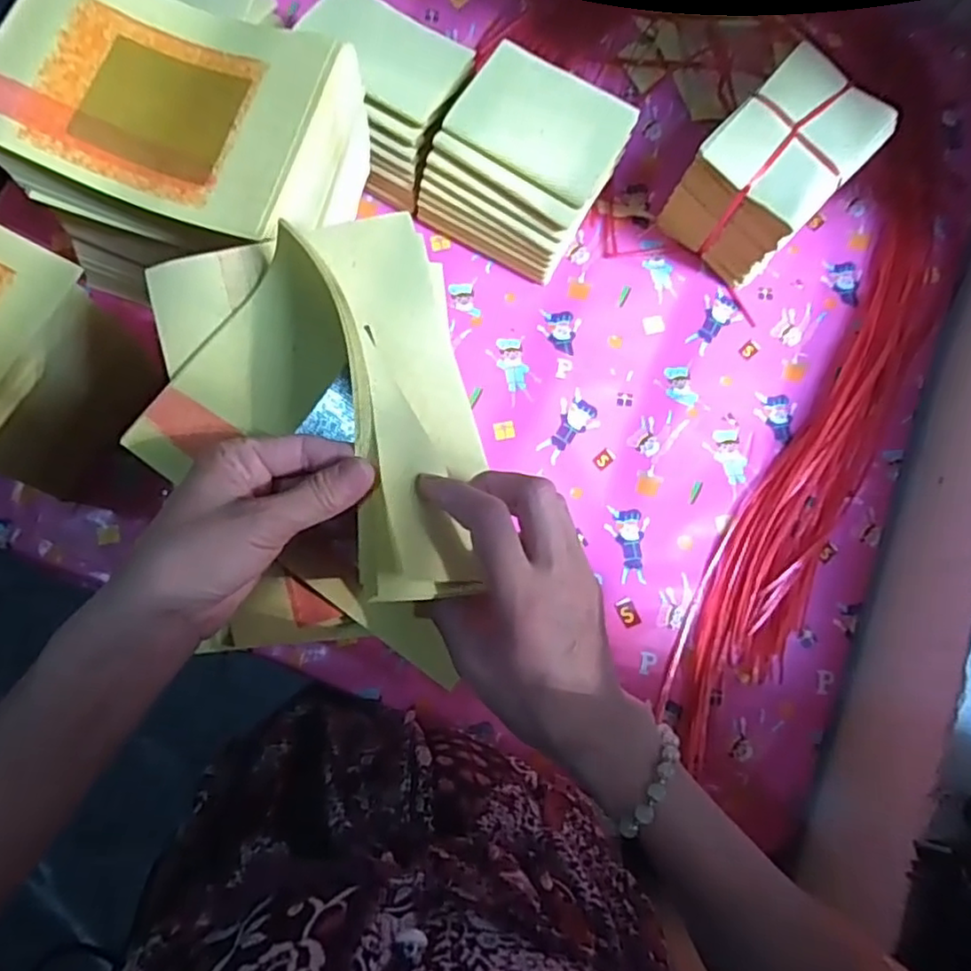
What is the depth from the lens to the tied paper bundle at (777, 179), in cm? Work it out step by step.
Edges: (849, 81), (683, 248)
Real span across the view ~ 24.5 cm
Span in the image = sqrt((849 - 683)**2 + (248 - 81)**2) = 235 px
Focal length ~ 640 px
Depth = focal length * real span / span in the image = 640 * 24.5 / 235 = 66.7 cm
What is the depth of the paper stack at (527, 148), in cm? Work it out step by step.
Edges: (566, 71), (474, 251)
Real span across the view ~ 20.5 cm
Span in the image = sqrt((566 - 474)**2 + (251 - 71)**2) = 202 px
Depth = focal length * real span / span in the image = 640 * 20.5 / 202 = 65.0 cm
